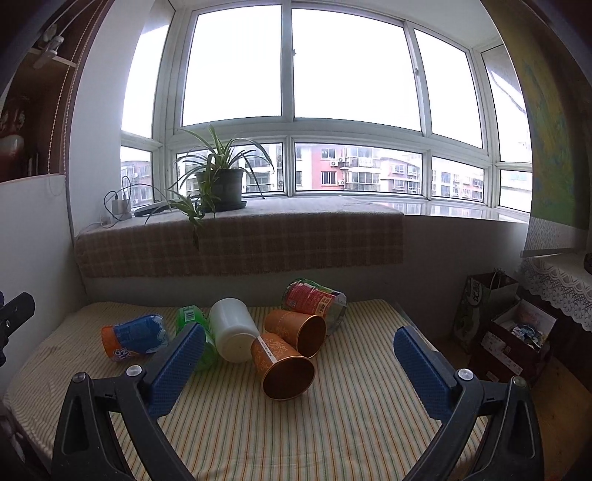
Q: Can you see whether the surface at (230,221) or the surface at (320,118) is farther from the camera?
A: The surface at (320,118)
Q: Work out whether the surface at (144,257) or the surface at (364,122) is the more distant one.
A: The surface at (364,122)
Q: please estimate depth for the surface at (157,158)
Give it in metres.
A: 1.022 metres
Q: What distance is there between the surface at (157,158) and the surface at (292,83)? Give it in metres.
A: 0.876 metres
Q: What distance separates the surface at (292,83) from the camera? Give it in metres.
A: 1.028 metres
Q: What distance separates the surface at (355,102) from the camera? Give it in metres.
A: 1.124 metres
